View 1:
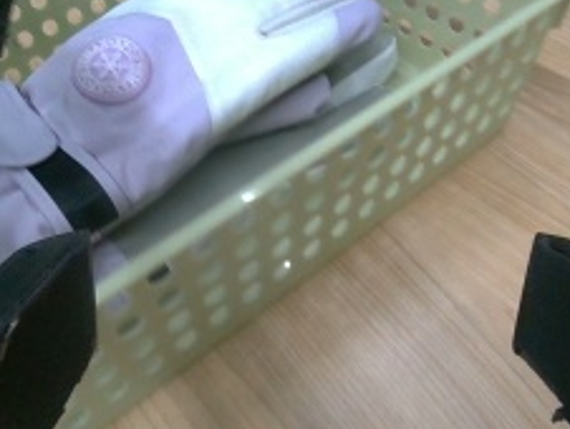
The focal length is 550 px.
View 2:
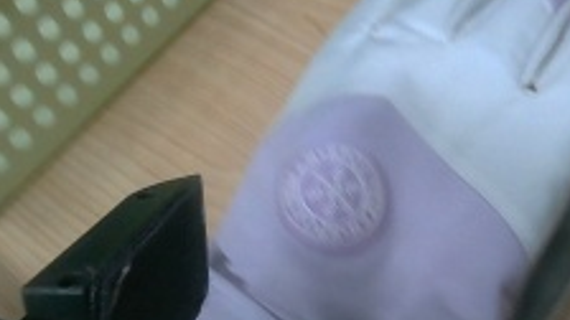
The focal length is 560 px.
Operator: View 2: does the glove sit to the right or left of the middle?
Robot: right
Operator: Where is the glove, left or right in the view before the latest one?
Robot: left
